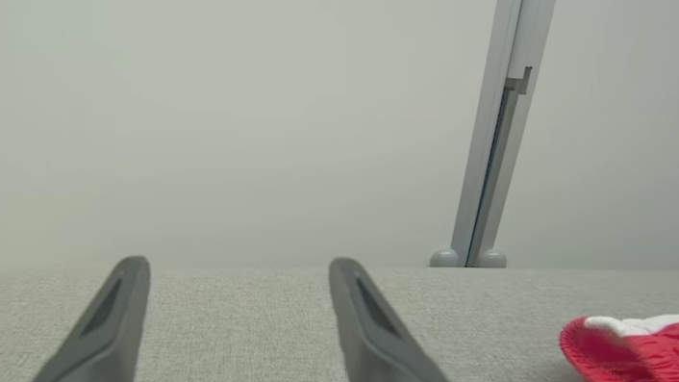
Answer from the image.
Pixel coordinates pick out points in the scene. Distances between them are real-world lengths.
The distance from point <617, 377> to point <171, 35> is 0.573 m.
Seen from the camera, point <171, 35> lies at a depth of 0.594 m.
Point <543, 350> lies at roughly 0.317 m from the camera.
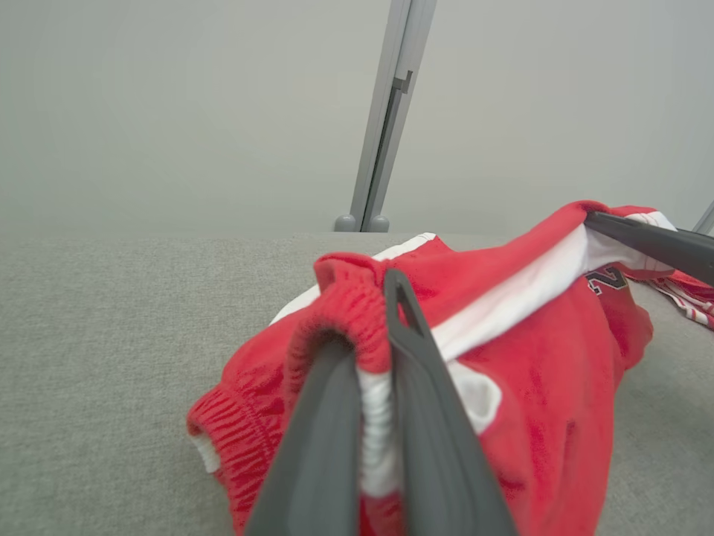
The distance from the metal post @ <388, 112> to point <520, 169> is 0.320 m.
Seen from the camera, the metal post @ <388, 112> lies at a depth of 0.613 m.
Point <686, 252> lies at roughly 0.193 m from the camera.
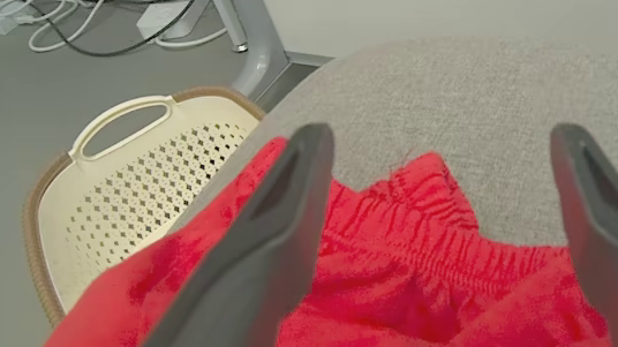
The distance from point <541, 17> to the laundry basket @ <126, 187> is 0.504 m.
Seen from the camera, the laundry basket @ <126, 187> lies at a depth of 0.718 m.
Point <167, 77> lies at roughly 1.026 m from the camera.
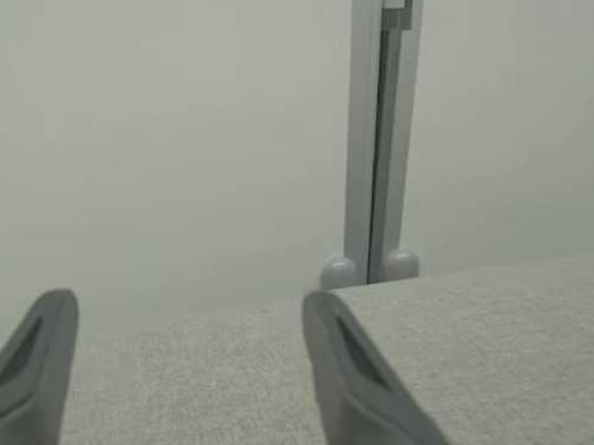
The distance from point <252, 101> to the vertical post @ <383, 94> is 0.139 m.
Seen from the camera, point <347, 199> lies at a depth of 0.631 m.
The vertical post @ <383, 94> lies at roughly 0.618 m from the camera.
